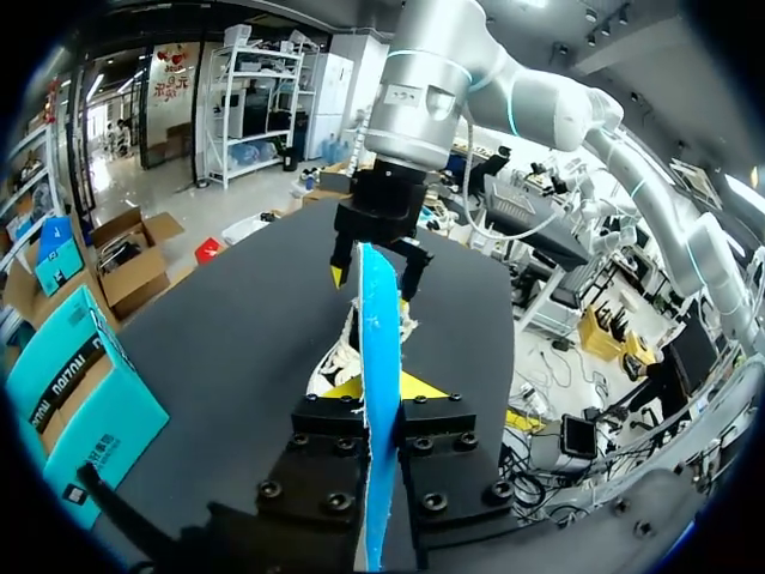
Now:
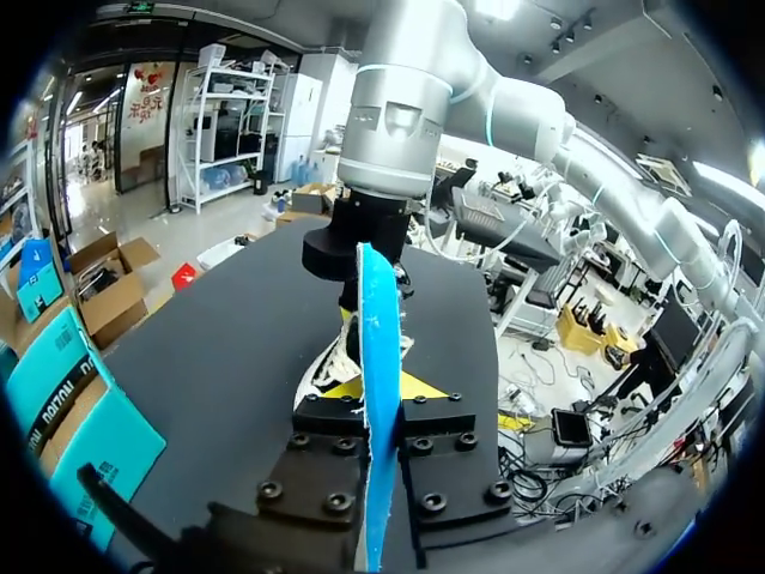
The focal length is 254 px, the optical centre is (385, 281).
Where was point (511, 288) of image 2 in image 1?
[537, 282]
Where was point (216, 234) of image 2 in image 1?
[243, 209]
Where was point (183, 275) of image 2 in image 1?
[207, 249]
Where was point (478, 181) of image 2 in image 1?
[511, 170]
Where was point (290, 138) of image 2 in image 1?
[320, 116]
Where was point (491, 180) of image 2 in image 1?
[524, 170]
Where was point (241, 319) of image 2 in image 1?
[254, 300]
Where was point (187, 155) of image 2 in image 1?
[215, 131]
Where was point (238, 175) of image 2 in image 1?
[267, 152]
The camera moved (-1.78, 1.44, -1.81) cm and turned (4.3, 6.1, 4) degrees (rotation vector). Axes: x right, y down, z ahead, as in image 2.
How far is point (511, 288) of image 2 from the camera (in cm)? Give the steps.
Match in image 1: (537, 282)
Lens distortion: too large to triangulate
Estimated depth ≈ 181.8 cm
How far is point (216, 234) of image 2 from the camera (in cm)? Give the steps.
Match in image 1: (243, 209)
Lens distortion: too large to triangulate
Estimated depth ≈ 207.4 cm
